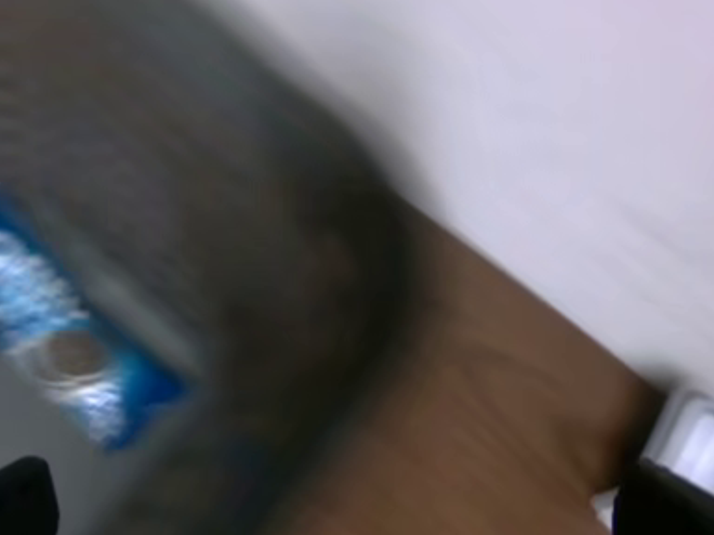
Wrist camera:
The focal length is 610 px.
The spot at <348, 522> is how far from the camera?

0.447 metres

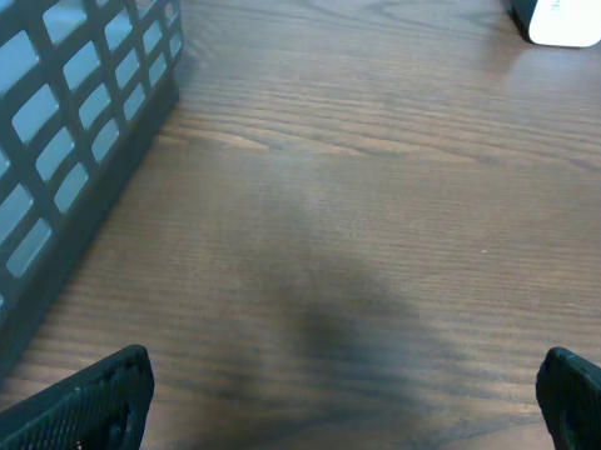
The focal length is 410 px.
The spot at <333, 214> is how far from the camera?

0.266 metres

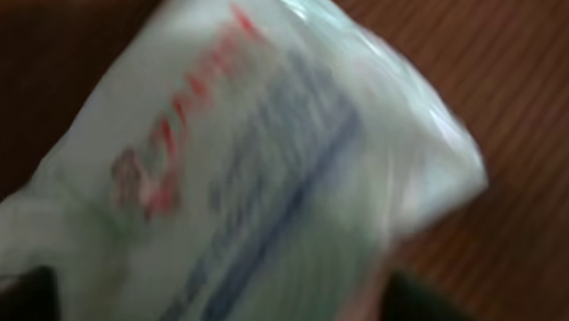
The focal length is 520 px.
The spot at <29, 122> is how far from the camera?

0.110 metres

